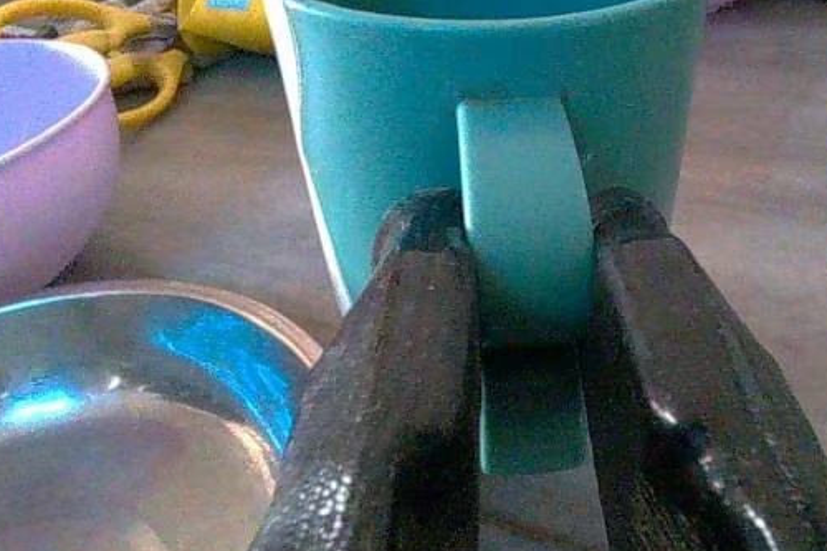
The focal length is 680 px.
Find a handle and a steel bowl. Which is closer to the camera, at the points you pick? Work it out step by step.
Handle: pixel (528, 222), depth ≈ 7.8 cm
Steel bowl: pixel (138, 402), depth ≈ 17.0 cm
Compare the depths: 7.8 < 17.0
Closer: handle
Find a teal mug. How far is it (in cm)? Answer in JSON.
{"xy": [501, 57], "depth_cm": 9.0}
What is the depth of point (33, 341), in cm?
16.7
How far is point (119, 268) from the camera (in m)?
0.215
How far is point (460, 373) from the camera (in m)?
0.060
